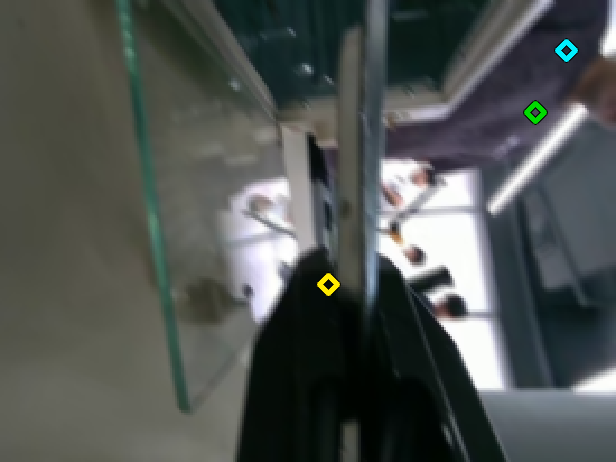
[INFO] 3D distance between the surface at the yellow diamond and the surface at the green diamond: 45 inches.
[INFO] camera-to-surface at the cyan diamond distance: 34 inches.
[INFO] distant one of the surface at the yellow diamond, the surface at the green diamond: The surface at the green diamond.
